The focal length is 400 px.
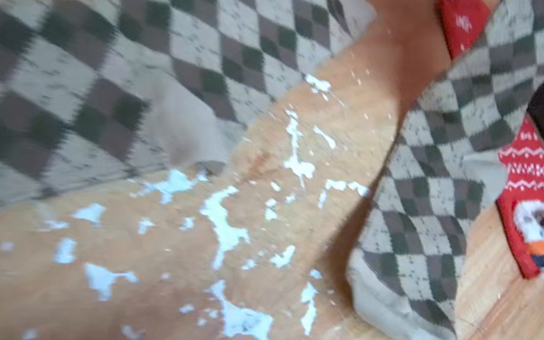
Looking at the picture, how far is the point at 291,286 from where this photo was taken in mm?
182

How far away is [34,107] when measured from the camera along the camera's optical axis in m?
0.17

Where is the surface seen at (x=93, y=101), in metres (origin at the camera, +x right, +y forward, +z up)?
(-0.070, 0.176, 0.025)

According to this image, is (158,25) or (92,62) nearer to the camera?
(92,62)

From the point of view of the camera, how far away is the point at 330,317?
18.4 centimetres

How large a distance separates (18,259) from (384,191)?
0.17 meters

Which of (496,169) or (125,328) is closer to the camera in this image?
(125,328)

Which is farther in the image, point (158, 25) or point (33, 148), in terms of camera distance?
point (158, 25)

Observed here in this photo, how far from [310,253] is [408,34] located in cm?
18.9

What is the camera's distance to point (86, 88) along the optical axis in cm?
17.6

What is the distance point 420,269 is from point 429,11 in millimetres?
210

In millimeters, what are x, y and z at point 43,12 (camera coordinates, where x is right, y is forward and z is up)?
(-88, 180, 57)

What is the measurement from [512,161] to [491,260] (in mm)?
81

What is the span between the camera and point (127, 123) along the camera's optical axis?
0.18 m

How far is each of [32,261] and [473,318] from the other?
0.736 ft

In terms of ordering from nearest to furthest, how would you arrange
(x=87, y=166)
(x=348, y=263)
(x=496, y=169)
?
1. (x=87, y=166)
2. (x=348, y=263)
3. (x=496, y=169)

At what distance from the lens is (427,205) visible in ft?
0.76

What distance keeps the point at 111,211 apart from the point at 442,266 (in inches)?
6.76

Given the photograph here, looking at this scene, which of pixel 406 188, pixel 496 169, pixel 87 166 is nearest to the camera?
pixel 87 166

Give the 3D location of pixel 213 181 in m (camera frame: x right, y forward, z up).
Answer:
(-0.025, 0.185, -0.005)

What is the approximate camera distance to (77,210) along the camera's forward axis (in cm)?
15.7

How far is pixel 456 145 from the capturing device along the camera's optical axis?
24.7cm

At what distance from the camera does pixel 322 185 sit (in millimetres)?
211
